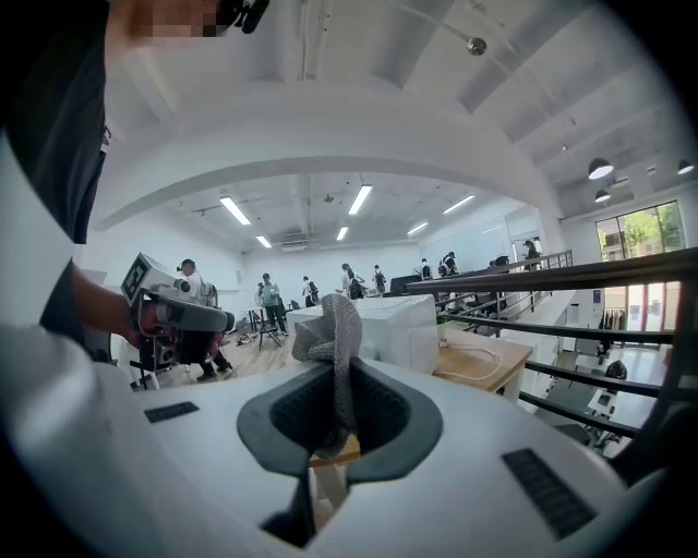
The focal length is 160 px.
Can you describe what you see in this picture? A grey cloth is held in a gripper's dark jaws in front of a white box-shaped object and a wooden table, with several people standing across a bright, white-walled room and a railing on the right.
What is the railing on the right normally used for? It keeps people from falling over the edge to the lower level.
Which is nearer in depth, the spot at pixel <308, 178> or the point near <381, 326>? the point near <381, 326>
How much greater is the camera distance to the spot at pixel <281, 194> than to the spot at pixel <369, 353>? 306.2 centimeters
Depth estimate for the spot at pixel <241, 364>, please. 241.5 centimeters
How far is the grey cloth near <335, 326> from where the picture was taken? 10.2 centimeters
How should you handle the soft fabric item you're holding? Keep a steady grip on it and move it slowly so it doesn't slip or snag.
